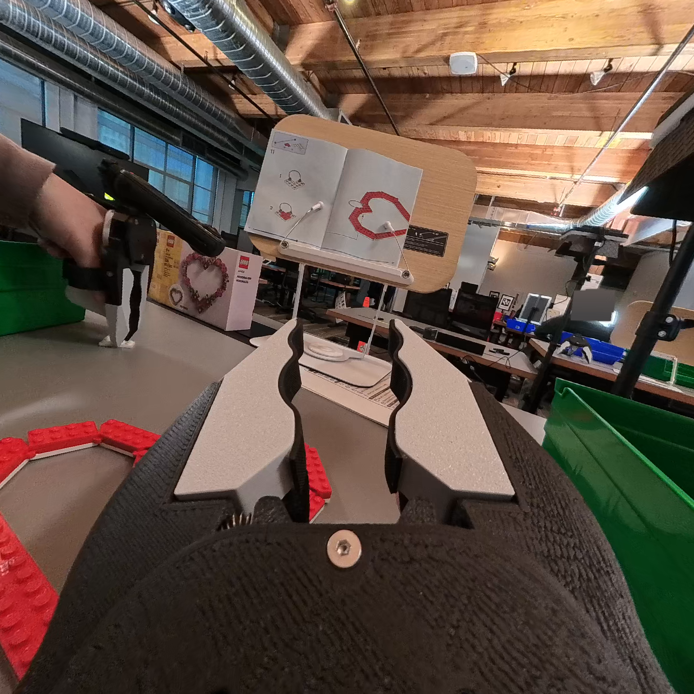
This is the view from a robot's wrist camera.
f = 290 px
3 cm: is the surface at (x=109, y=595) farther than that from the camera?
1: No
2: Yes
2

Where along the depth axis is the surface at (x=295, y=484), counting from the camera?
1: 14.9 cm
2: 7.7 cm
2

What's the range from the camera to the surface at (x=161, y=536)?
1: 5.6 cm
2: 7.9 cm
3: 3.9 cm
1

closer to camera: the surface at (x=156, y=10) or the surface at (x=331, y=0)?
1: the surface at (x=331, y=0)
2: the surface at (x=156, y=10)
1

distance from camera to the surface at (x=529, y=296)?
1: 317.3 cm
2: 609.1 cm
1

